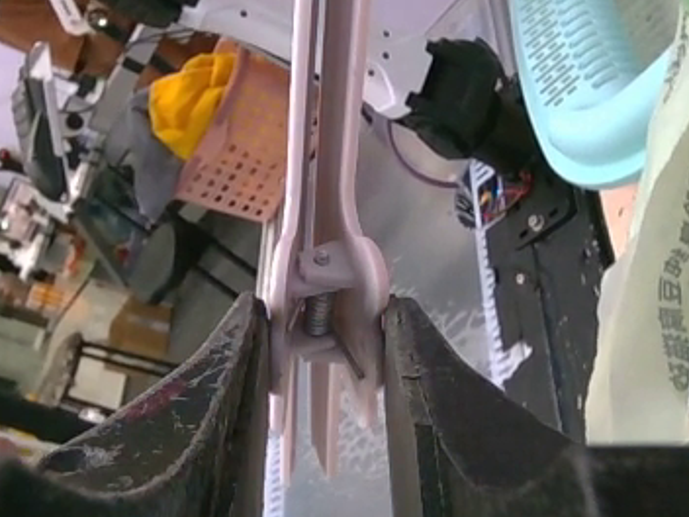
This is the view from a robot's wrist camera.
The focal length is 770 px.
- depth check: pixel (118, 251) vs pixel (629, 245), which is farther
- pixel (118, 251)
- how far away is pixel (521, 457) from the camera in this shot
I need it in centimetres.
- approx. 7.4 centimeters
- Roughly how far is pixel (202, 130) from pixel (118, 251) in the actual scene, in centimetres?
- approx. 284.1 centimeters
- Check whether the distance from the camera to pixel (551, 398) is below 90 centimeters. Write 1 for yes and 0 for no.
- 1
